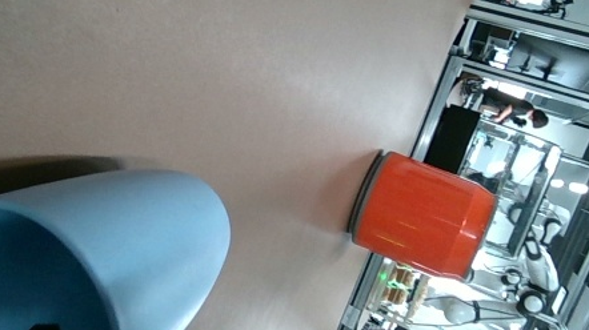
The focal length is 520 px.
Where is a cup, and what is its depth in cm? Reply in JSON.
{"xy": [83, 264], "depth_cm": 13.9}
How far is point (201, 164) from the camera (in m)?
0.31
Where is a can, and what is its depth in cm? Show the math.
Position in the image: (423, 216)
Opposite edges: (402, 262), (437, 169)
Span in pixels = sqrt((437 - 402)^2 + (262 - 169)^2) = 99 px
True span: about 16.5 cm
Distance from the camera = focal length * true span / span in pixels = 520 * 16.5 / 99 = 86.7 cm
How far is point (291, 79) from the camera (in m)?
0.39
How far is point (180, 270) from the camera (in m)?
0.18
